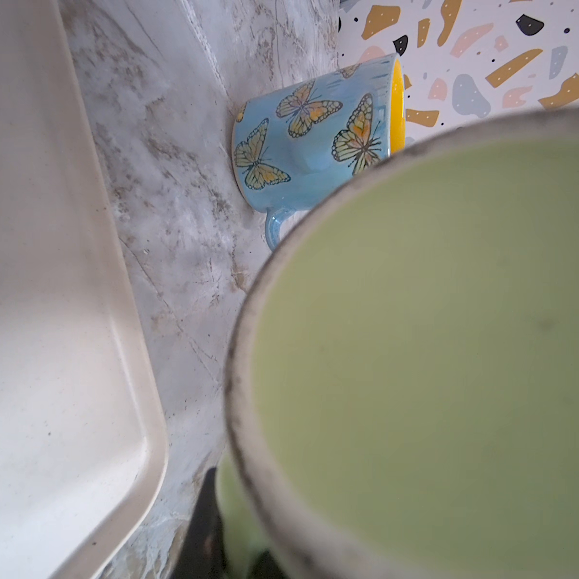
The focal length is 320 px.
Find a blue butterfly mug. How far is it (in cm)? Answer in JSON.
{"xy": [308, 145], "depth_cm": 21.2}
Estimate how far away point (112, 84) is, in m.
0.156
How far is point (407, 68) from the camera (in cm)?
47.5
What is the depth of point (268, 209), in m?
0.262
